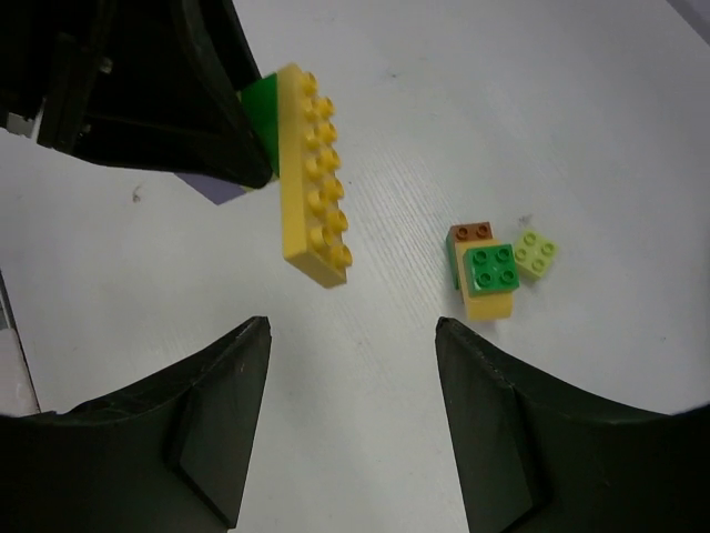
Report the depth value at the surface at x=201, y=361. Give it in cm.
10.2 cm.
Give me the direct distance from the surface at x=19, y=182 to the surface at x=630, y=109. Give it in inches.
23.0 in.
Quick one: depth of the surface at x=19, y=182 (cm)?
41.5 cm.
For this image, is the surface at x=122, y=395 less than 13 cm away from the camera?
Yes.
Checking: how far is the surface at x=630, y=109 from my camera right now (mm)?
405 mm.
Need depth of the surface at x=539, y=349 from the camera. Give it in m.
0.349 m.
